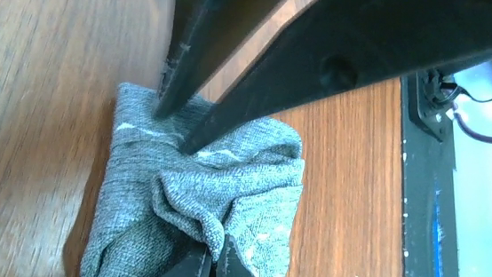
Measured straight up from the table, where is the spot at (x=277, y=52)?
Its height is 8.7 cm.
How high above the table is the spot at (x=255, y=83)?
Its height is 7.6 cm.
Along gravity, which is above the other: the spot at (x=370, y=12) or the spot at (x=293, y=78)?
The spot at (x=370, y=12) is higher.
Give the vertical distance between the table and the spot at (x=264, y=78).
It's 7.9 cm up.
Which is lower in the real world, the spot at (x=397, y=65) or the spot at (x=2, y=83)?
It's the spot at (x=2, y=83).
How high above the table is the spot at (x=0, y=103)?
It's 0.0 cm up.
